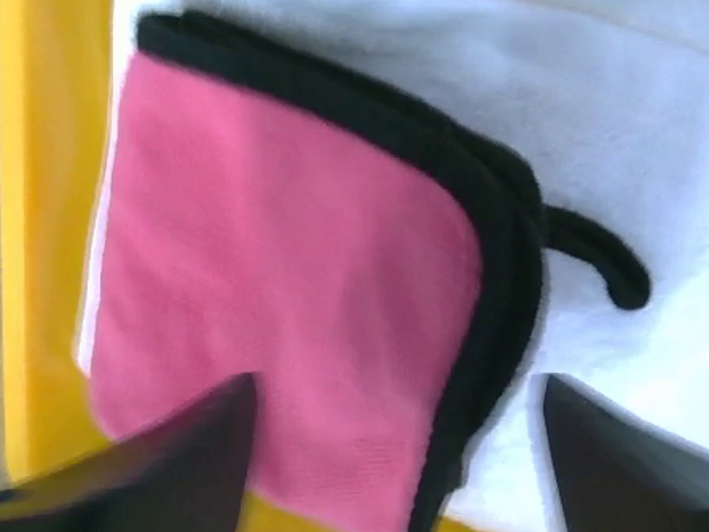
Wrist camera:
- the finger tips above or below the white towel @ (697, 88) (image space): below
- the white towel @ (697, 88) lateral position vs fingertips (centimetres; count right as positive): 8.5
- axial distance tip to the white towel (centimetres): 7.9
